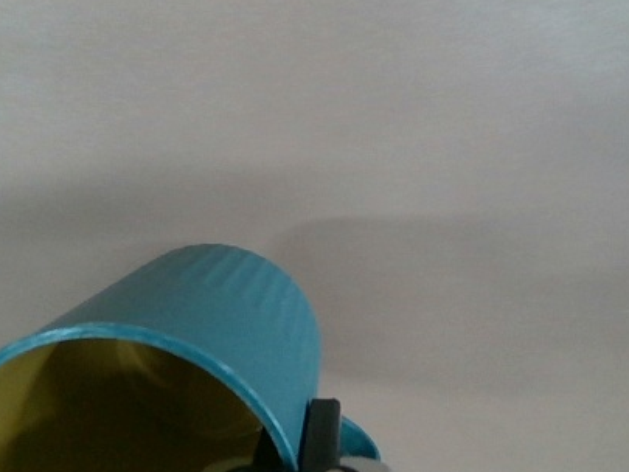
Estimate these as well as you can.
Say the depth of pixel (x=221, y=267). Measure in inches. Approx. 7.7 inches.
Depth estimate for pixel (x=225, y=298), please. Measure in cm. Approx. 16.4 centimetres.
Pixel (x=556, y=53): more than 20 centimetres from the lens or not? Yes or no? Yes.
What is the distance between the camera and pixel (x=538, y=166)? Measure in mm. Approx. 263 millimetres.
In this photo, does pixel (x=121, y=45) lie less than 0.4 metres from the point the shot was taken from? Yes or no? Yes.
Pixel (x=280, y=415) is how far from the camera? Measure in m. Approx. 0.133 metres.
